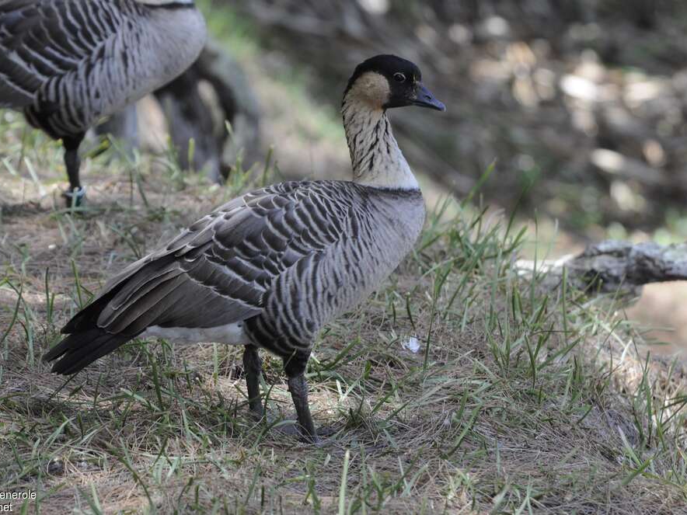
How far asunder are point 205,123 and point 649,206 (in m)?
8.64

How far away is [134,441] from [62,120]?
4283mm

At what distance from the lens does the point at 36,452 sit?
7.13m

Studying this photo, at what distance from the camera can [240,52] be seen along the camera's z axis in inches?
902

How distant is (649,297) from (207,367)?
9205 mm

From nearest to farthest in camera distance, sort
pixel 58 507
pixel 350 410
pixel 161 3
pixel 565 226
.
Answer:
pixel 58 507
pixel 350 410
pixel 161 3
pixel 565 226

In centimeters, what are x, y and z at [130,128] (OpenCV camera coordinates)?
(-205, -124, 1674)

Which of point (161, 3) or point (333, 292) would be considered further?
point (161, 3)

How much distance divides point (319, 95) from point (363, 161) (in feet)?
57.3

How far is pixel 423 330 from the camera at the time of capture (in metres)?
9.62

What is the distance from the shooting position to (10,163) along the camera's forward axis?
12.7 meters

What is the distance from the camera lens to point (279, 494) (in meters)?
6.80

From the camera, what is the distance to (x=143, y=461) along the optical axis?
727cm

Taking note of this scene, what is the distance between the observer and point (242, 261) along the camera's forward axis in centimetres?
767

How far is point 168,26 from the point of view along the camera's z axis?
1157 centimetres

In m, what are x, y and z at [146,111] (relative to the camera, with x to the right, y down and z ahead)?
(-2.37, -1.76, 20.99)

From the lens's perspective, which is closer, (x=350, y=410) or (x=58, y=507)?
(x=58, y=507)

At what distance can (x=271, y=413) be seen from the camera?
836 cm

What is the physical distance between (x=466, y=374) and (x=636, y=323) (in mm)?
2114

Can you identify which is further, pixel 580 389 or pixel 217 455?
pixel 580 389

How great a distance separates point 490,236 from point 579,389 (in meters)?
2.48

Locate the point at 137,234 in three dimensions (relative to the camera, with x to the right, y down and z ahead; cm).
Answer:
(-131, -15, 1108)

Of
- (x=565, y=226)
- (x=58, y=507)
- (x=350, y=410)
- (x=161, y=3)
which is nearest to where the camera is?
(x=58, y=507)
